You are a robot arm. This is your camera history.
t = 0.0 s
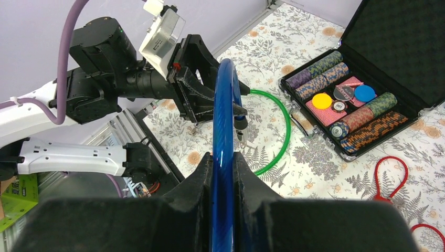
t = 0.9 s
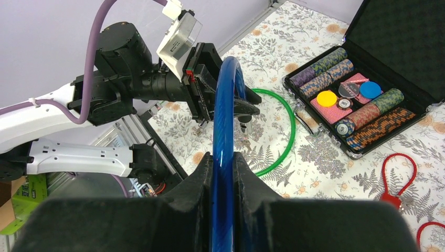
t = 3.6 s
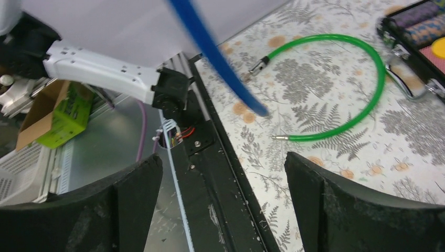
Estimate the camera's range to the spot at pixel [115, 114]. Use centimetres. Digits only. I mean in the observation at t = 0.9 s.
36.3

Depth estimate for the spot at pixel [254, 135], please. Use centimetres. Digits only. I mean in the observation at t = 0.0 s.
65.1

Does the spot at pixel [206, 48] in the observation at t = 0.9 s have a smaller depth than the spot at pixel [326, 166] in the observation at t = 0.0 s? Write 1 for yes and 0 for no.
1

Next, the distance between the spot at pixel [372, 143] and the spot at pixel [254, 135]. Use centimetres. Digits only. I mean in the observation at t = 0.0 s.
28.8

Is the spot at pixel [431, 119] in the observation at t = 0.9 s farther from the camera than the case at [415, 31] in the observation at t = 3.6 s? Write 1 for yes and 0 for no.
1

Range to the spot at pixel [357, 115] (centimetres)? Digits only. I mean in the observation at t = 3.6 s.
40.9

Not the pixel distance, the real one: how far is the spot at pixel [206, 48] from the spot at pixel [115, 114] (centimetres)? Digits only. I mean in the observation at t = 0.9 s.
18.1

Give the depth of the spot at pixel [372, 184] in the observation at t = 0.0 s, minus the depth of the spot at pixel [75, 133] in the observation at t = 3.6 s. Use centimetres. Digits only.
-23.7

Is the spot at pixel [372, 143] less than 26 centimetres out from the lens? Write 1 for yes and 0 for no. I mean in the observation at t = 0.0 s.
0

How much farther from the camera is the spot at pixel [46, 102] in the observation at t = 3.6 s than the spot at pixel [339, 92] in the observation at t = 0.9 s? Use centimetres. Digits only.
21.1

